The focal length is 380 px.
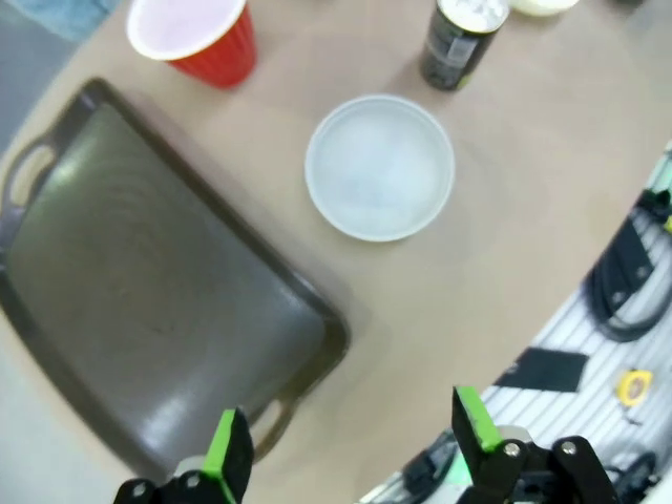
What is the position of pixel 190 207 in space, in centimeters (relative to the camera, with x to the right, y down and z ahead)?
(-11.9, -4.6, 31.6)

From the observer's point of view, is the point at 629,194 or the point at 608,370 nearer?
the point at 629,194

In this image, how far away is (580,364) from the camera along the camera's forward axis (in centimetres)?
49.3

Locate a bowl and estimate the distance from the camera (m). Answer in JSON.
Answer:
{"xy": [381, 165], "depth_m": 0.322}

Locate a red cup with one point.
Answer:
(195, 38)

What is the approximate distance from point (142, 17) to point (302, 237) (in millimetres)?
241

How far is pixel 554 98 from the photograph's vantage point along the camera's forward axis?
0.338 metres

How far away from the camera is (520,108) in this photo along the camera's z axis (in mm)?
335

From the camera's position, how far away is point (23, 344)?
1.010 ft

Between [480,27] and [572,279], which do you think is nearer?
[480,27]

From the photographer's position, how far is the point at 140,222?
12.25 inches

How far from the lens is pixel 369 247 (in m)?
0.331

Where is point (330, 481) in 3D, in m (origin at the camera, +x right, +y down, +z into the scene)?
(0.003, 0.221, 0.337)

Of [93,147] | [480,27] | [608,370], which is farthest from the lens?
[608,370]

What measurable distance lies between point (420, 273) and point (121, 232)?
0.274 meters

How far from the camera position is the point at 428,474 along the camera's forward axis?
45.6cm

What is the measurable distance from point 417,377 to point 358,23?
0.344 meters

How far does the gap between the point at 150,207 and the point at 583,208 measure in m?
0.436

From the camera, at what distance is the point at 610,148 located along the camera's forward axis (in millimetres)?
346
